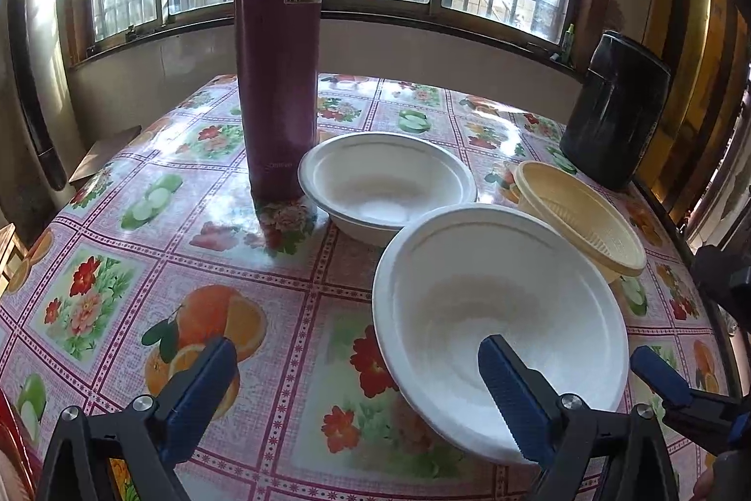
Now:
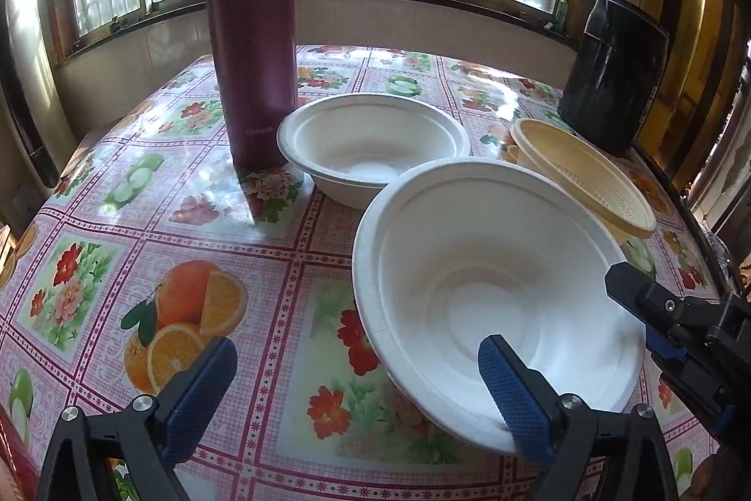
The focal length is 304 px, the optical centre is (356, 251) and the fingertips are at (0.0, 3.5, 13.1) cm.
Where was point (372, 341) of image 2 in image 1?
[387, 360]
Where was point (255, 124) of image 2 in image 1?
[277, 158]
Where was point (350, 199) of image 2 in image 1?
[363, 235]
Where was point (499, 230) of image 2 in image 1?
[499, 269]
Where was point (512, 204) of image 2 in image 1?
[512, 247]
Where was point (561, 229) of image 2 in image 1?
[556, 269]
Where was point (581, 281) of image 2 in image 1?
[573, 318]
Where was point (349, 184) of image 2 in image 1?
[366, 226]
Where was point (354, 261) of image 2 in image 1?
[374, 291]
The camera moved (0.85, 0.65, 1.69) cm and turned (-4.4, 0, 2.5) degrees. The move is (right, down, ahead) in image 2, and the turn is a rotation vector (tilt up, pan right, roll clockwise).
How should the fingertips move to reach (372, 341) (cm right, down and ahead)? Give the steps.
Same point in image 1: (387, 360)
Lens distortion: too large to triangulate
Estimated depth ≈ 9.3 cm
Right of the camera = (x - centre x) × depth / focal length = (372 - 356) × 9.3 / 304 = 0.5 cm
Down from the camera = (y - centre y) × depth / focal length = (341 - 251) × 9.3 / 304 = 2.8 cm
Offset = (right, down, depth) - fingertips = (0.5, 2.8, 9.3) - (0.0, 3.5, 13.1) = (0.5, -0.7, -3.8) cm
Between the fingers? maybe
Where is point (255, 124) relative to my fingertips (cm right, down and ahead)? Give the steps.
Same point in image 1: (277, 158)
Lens distortion: too large to triangulate
Estimated depth ≈ 20.1 cm
Right of the camera ≈ -7.4 cm
Down from the camera ≈ -9.3 cm
Offset = (right, down, depth) - fingertips = (-7.4, -9.3, 20.1) - (0.0, 3.5, 13.1) = (-7.4, -12.8, 7.0) cm
Between the fingers? no
